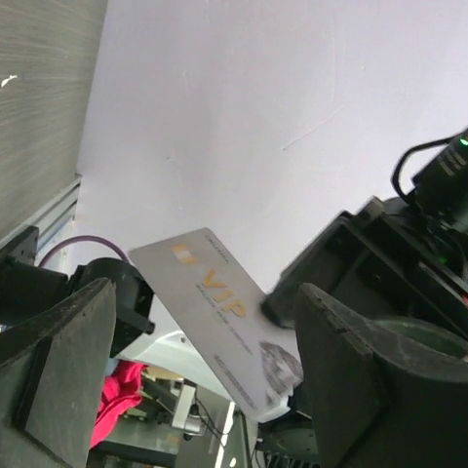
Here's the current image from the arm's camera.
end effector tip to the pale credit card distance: 3.6 cm
